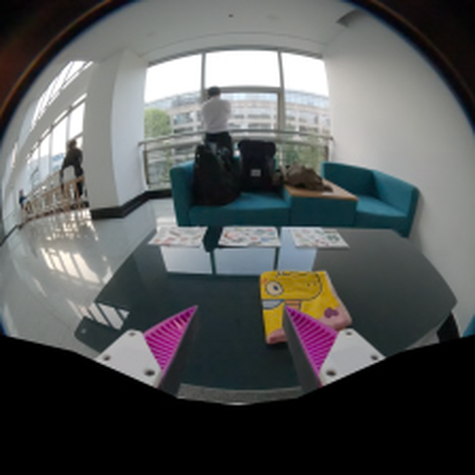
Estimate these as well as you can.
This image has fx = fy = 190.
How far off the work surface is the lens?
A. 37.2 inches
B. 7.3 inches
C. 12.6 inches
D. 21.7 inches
C
